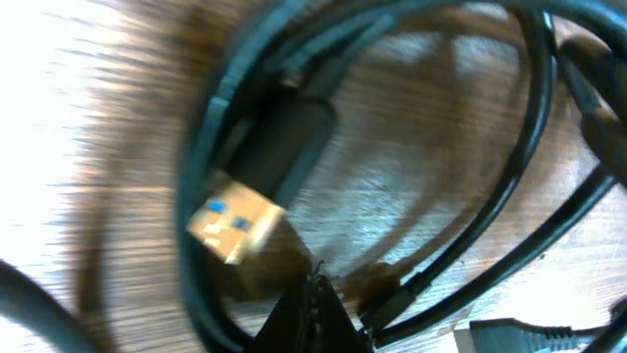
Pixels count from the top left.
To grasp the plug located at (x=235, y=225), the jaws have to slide left.
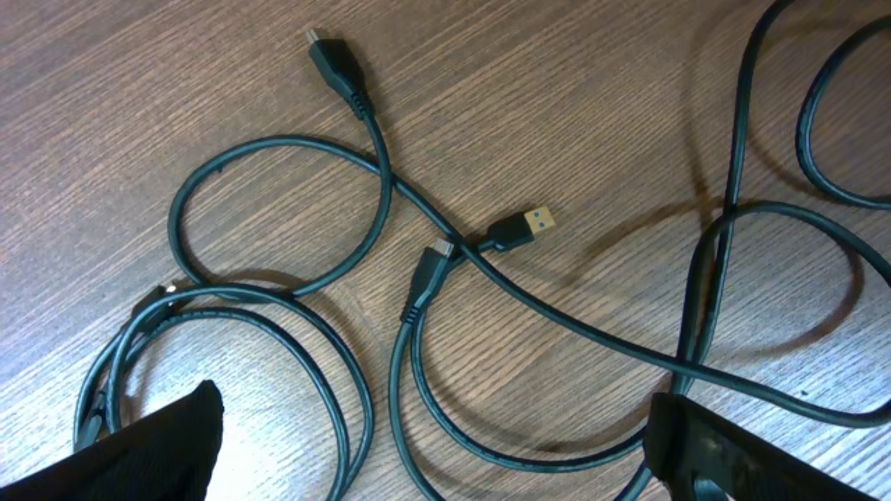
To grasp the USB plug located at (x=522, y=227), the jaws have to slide right.
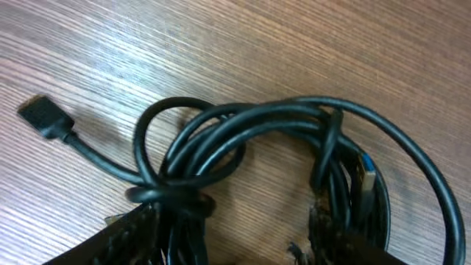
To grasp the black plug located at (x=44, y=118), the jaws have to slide left.
